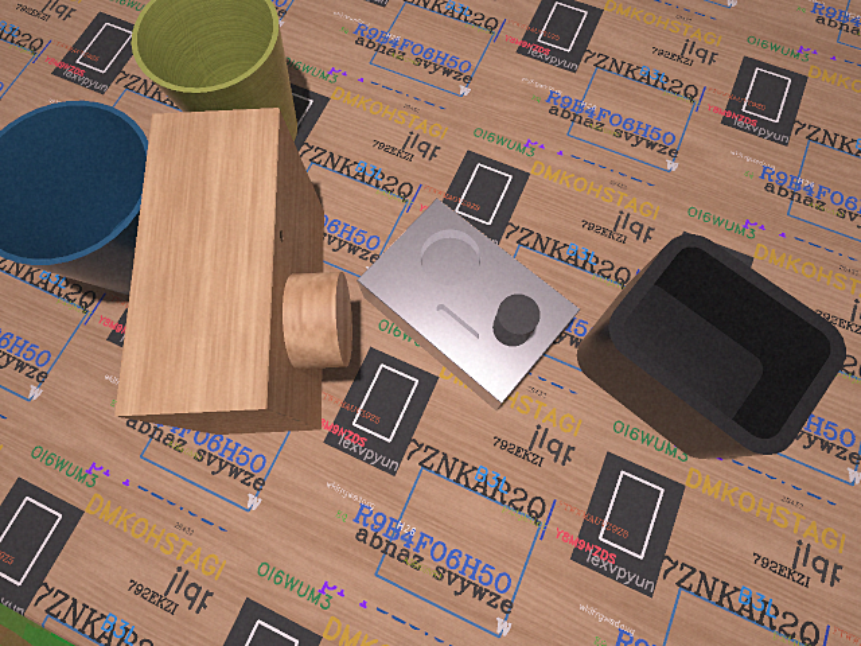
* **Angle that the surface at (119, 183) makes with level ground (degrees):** 81
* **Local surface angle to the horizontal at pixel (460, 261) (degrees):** 0
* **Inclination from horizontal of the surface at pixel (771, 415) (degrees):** 90
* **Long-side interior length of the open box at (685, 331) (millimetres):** 84
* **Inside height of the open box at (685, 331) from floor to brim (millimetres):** 54
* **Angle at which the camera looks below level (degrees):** 74
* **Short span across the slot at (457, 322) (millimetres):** 6
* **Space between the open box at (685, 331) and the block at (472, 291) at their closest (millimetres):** 13
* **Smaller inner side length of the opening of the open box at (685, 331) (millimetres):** 65
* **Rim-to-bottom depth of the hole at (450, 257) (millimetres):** 11
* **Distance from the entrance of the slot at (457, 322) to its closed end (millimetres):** 10
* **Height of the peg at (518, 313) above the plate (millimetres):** 26
